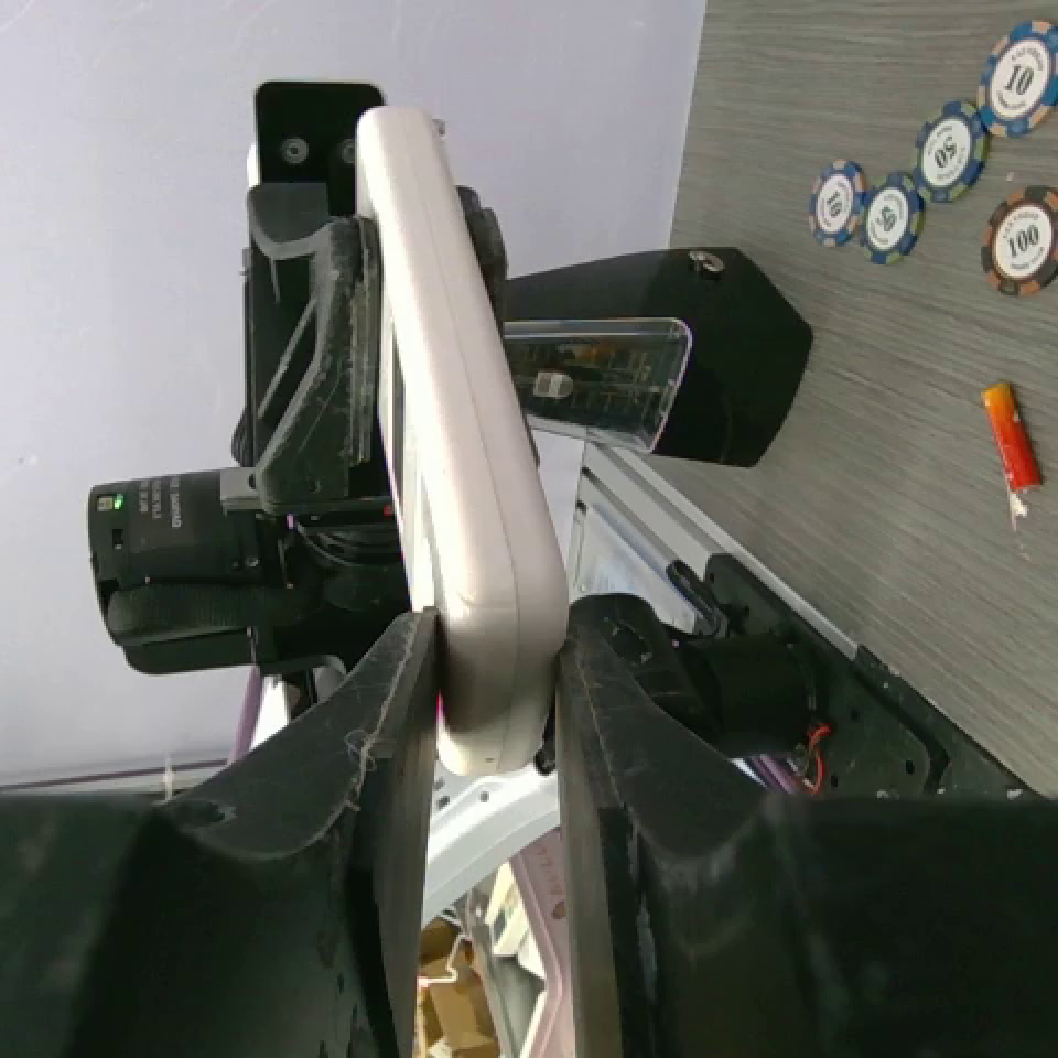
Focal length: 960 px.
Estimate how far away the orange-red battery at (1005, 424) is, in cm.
37.5
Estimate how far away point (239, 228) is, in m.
0.608
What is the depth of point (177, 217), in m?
0.594
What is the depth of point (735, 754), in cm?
47.3
